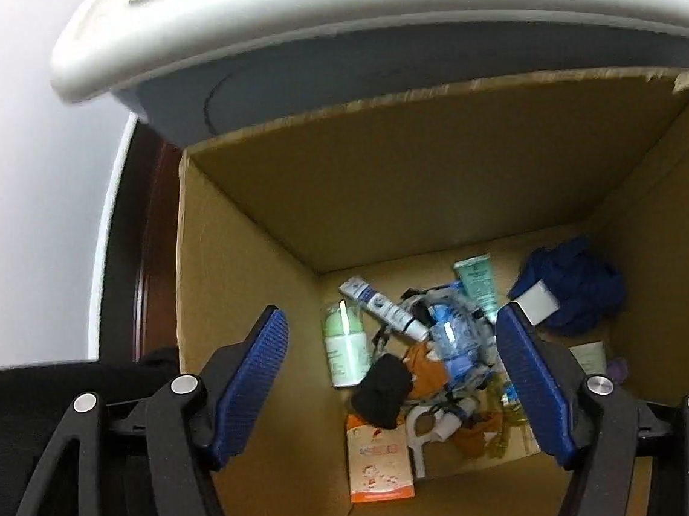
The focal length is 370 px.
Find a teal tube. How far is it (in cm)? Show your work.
Position in the image: (475, 278)
Edge pixels: (469, 257), (489, 320)
Size in pixels = sqrt((489 - 469)^2 + (320 - 257)^2) = 66 px
Real size: about 8.0 cm
Distance from the camera = focal length * real size / size in pixels = 370 * 8.0 / 66 = 44.8 cm
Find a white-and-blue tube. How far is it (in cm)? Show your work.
Position in the image: (384, 307)
Edge pixels: (345, 282), (427, 341)
Size in pixels = sqrt((427 - 345)^2 + (341 - 282)^2) = 101 px
Real size: about 12.1 cm
Distance from the camera = focal length * real size / size in pixels = 370 * 12.1 / 101 = 44.3 cm
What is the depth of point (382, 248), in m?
0.40
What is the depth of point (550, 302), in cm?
38.4
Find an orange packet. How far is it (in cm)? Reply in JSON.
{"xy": [381, 468], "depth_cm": 33.6}
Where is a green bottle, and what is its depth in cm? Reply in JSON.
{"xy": [343, 346], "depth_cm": 38.8}
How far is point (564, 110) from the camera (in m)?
0.21
